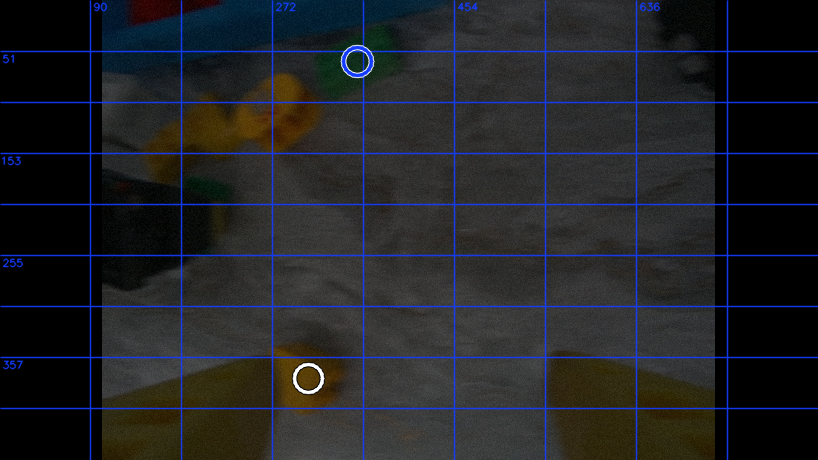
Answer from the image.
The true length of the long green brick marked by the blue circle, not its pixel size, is 6.2 centimetres.
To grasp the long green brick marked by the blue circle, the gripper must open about 3.7 centimetres.
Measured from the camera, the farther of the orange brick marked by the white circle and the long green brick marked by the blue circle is the long green brick.
